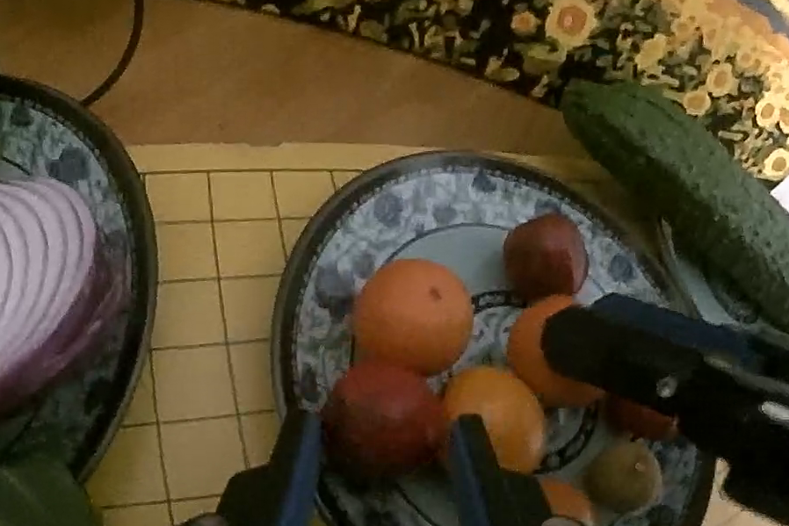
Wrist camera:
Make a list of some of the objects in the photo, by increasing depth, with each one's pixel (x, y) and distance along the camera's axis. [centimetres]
red fruit: [381, 421], 12.3 cm
orange fruit: [512, 418], 13.7 cm
orange fruit: [416, 314], 14.2 cm

